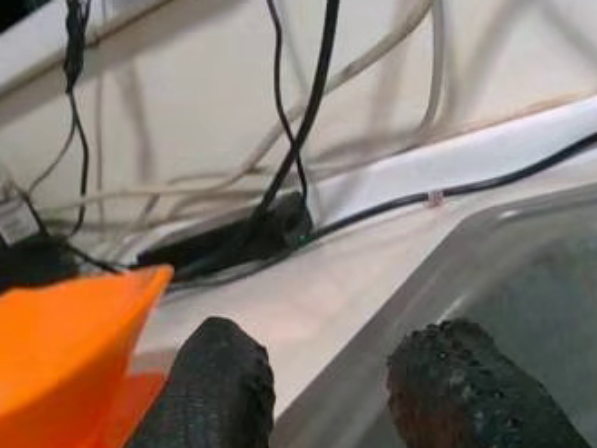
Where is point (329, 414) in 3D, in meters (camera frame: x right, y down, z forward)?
(0.011, 0.070, 0.260)

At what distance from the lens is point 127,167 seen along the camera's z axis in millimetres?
652

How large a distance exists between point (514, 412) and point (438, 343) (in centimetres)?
1.8

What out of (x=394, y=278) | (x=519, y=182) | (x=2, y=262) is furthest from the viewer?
(x=2, y=262)

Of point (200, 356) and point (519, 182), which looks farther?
point (519, 182)

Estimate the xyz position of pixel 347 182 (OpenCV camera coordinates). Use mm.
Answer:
(37, -31, 543)

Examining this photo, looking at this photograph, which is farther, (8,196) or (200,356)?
(8,196)

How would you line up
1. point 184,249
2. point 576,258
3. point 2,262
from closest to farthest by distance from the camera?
point 576,258
point 184,249
point 2,262

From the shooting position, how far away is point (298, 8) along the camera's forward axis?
0.515 meters

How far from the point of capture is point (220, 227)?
54.2 centimetres

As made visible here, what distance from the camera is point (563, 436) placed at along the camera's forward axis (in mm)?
72

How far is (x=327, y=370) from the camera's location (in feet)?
0.969

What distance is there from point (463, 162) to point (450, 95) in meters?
0.046

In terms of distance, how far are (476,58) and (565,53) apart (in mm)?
54

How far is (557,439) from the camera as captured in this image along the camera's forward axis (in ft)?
0.231

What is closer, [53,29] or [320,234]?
[320,234]

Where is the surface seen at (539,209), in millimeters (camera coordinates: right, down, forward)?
(128, -7, 383)

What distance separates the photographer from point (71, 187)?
0.697 meters

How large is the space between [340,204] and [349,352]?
0.811 ft

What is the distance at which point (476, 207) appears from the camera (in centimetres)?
44.5

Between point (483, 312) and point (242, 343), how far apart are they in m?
0.245

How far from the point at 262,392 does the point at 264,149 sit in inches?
18.26

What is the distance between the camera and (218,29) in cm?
55.4
